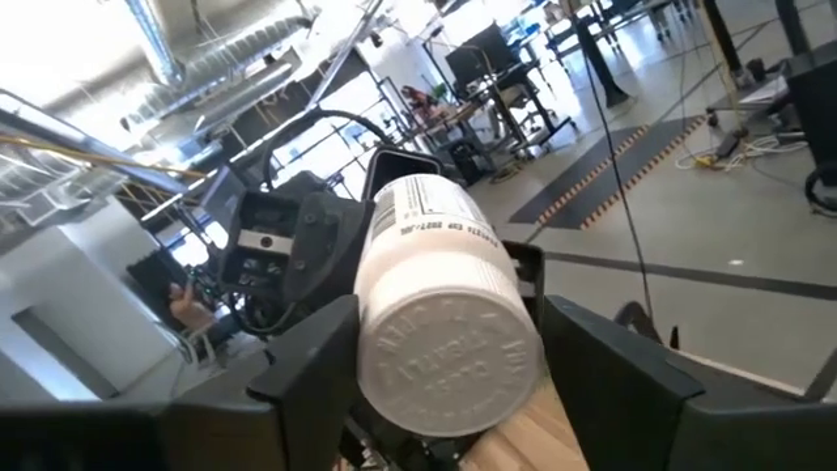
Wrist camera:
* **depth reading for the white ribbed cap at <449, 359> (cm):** 9.5
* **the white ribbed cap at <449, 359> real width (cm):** 4.0
